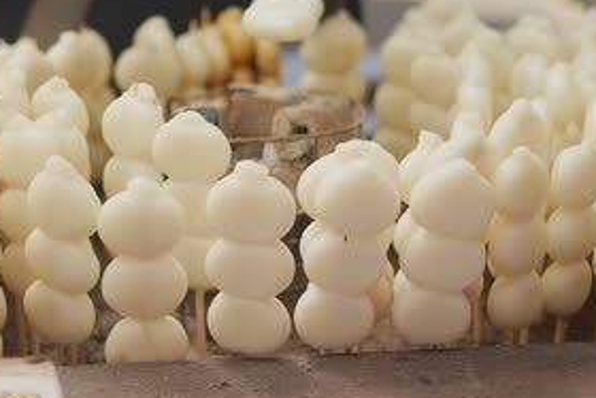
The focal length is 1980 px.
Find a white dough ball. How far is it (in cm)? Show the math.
Position in the image: (441, 260)
Edges: (403, 254), (484, 267)
Apparent size = √((484 - 403)² + (267 - 254)²) = 82 px
Actual size ≈ 5.4 cm
Depth = focal length · actual size / apparent size = 1980 · 5.4 / 82 = 130.4 cm
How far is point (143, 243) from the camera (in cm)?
129.1
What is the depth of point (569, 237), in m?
1.376
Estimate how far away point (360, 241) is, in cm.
129.7
